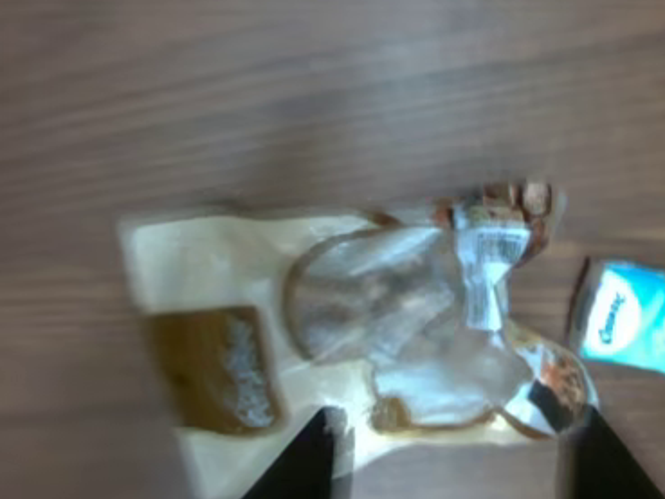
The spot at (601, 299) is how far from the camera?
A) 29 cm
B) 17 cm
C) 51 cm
A
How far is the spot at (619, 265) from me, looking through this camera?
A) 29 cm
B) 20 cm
A
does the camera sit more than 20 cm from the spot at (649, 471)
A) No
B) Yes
B
